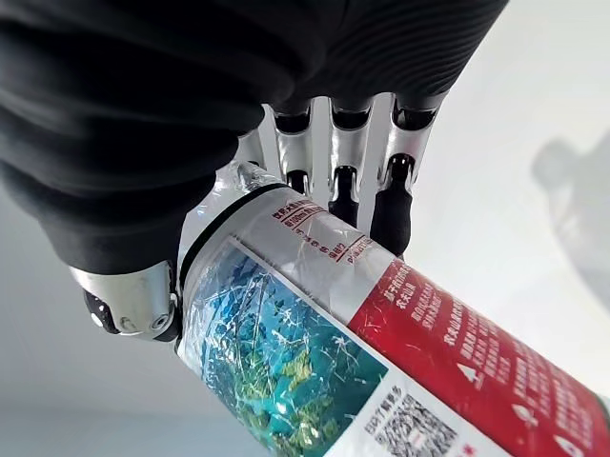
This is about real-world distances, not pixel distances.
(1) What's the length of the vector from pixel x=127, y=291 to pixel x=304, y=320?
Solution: 1.7 in.
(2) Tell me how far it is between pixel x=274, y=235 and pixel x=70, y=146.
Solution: 1.9 in.
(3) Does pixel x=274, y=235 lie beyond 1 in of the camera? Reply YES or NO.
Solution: YES.
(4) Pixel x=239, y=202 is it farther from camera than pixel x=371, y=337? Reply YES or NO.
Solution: YES.
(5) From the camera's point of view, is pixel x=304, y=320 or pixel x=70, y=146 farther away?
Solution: Pixel x=304, y=320.
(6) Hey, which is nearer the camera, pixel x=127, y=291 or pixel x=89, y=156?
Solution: Pixel x=89, y=156.
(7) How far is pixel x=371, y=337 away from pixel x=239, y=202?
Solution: 2.1 in.
